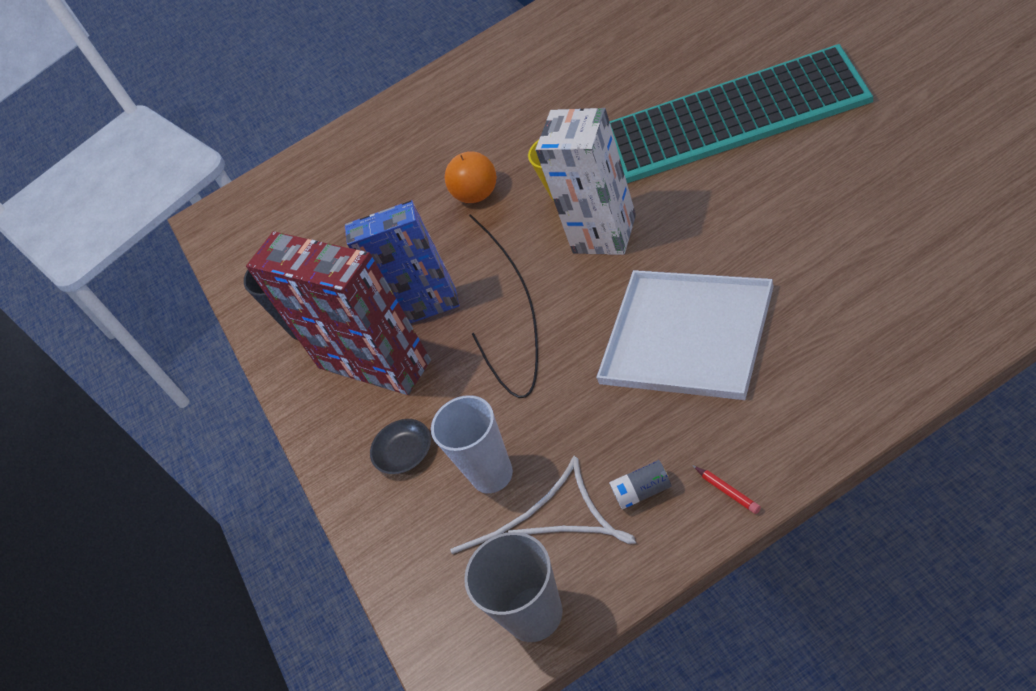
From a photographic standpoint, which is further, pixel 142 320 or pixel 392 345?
pixel 142 320

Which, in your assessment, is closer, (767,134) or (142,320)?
(767,134)

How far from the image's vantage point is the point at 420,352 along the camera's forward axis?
1.385m

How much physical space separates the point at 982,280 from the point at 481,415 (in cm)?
60.3

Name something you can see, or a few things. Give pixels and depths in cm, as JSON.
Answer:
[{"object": "box", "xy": [340, 311], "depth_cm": 127.4}, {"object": "cup", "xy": [466, 430], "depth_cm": 124.3}]

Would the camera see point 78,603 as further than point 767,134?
No

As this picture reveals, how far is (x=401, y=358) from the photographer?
4.432ft

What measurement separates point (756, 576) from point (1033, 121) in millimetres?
887

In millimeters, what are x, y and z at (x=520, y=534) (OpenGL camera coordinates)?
(2, -193, -1092)

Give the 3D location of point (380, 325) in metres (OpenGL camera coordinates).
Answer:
(-0.168, 0.024, -1.299)

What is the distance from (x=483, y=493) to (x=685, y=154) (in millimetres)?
573

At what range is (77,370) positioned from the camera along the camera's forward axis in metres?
2.723

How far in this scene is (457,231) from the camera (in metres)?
1.551

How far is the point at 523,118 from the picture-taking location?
1.668m

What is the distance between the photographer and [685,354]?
1.294 m

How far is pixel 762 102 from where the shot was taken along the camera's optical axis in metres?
1.510

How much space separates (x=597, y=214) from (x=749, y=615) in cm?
83.1

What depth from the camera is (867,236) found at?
4.364 ft
